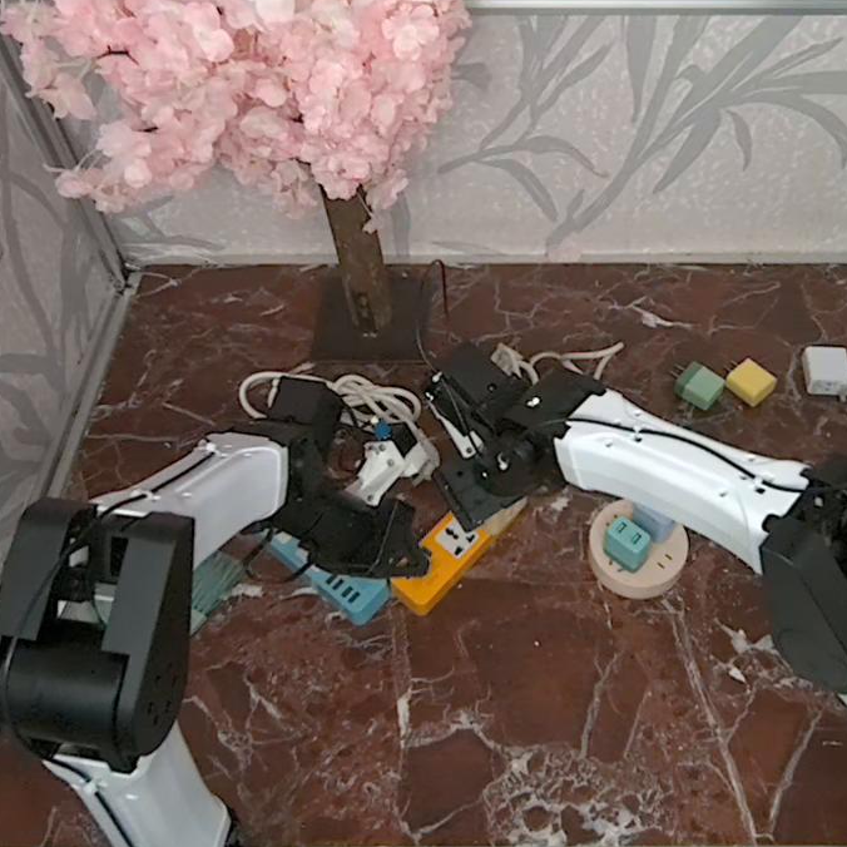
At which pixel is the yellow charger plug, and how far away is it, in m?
(747, 379), 1.093 m
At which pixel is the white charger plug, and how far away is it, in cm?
(826, 372), 109.3 cm
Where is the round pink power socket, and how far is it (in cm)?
(630, 561), 90.6 cm
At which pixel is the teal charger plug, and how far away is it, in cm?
(625, 543), 89.3 cm
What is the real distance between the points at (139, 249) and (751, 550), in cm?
97.2
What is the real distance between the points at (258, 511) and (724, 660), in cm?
48.6
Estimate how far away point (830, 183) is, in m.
1.189
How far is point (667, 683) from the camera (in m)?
0.879
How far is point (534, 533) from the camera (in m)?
0.975
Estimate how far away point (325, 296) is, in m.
1.190
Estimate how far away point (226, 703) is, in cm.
86.4
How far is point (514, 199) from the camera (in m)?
1.197
